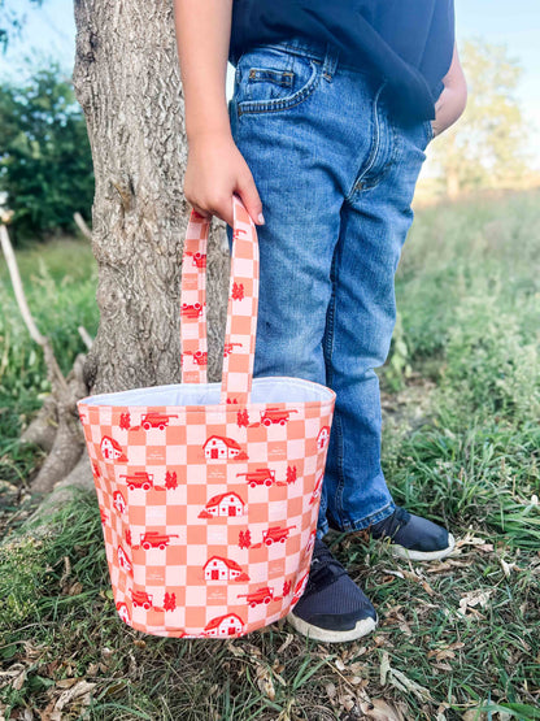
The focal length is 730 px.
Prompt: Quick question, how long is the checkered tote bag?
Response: Roughly 50.8 centimetres.

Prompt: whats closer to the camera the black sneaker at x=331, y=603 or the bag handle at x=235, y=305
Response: The bag handle.

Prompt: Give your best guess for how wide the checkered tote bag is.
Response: Roughly 26.8 centimetres.

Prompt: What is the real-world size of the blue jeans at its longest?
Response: Roughly 63.9 centimetres.

